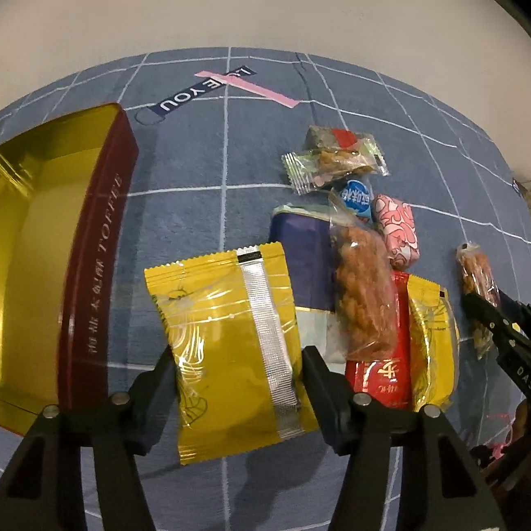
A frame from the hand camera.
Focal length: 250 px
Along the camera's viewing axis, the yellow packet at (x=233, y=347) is 0.10 metres out.
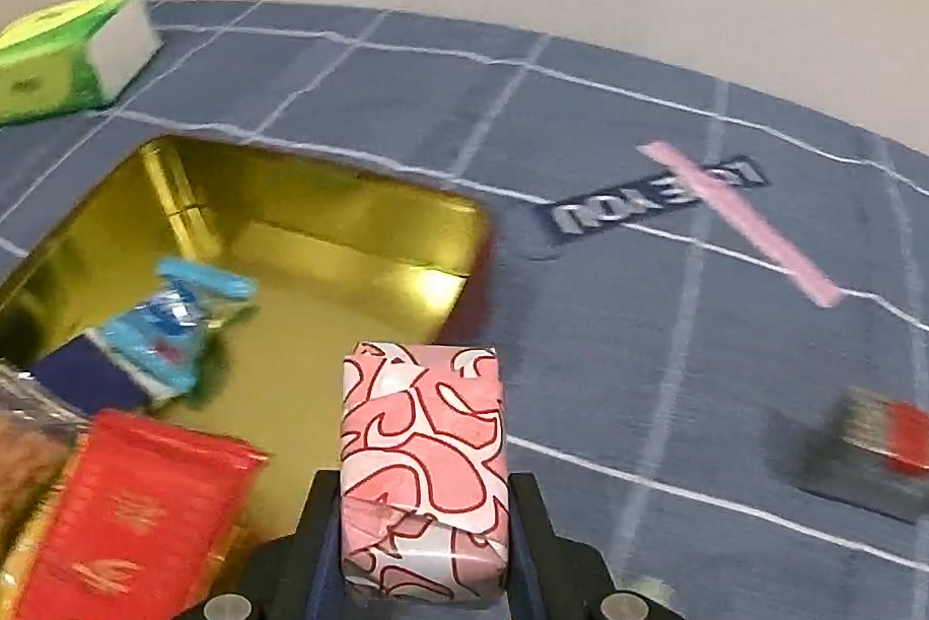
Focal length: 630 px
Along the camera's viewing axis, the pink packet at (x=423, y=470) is 0.11 metres out.
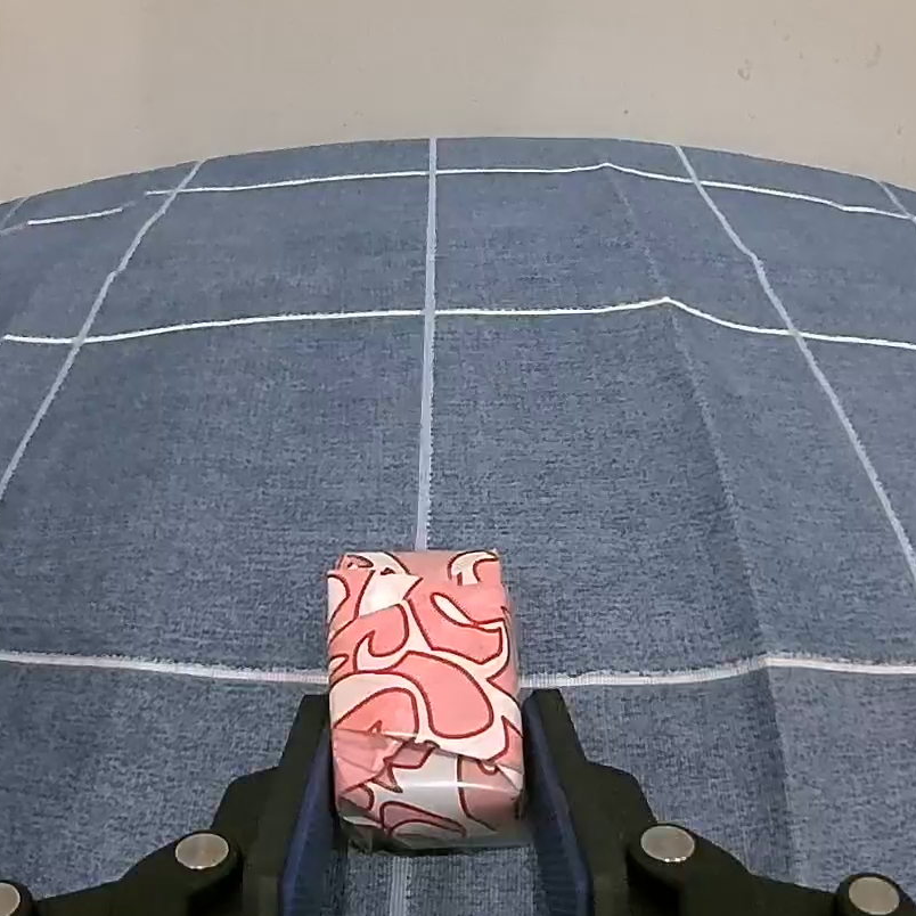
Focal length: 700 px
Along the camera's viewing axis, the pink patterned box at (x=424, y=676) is 0.11 metres out.
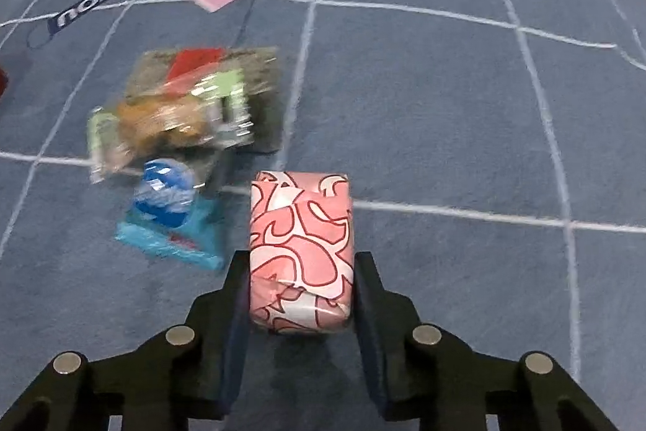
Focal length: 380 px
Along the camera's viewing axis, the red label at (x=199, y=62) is 0.14 metres out.
